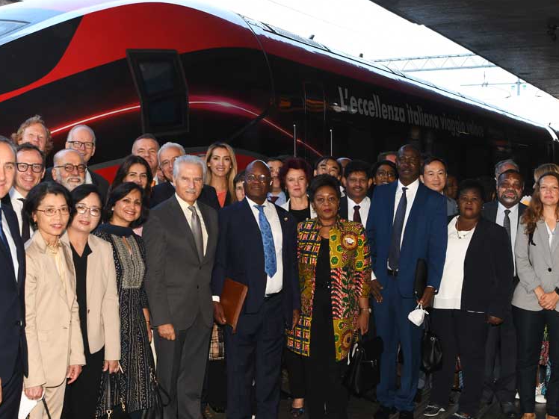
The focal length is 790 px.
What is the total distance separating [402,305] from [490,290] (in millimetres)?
645

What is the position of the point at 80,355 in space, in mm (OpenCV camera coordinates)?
(-1057, 778, 4121)

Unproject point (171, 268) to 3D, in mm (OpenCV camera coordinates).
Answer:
(-691, 377, 5007)

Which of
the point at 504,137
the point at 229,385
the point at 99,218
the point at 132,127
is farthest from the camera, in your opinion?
the point at 504,137

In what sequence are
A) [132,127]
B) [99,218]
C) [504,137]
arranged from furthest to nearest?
1. [504,137]
2. [132,127]
3. [99,218]

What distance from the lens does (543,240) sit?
5859mm

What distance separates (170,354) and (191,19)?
3589 millimetres

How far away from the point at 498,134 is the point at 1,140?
1357 cm

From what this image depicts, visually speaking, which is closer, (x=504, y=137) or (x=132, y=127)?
(x=132, y=127)

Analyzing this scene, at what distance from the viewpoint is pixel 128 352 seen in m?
4.66

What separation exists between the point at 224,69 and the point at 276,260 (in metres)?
2.77

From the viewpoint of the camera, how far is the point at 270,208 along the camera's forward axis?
5.49 meters

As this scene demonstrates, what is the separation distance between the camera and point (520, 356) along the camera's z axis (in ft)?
19.7

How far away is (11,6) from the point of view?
655 centimetres

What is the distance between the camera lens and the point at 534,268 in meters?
5.88

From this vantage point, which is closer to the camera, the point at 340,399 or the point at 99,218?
the point at 99,218

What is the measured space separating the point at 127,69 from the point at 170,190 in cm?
126

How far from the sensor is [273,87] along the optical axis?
8315 millimetres

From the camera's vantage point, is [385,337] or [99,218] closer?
[99,218]

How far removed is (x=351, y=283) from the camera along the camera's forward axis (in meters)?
5.62

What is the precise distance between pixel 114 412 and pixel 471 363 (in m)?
2.81

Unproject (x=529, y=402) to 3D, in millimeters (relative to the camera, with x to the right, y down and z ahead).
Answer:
(1784, 1387, 5869)

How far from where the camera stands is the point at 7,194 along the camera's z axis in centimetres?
398
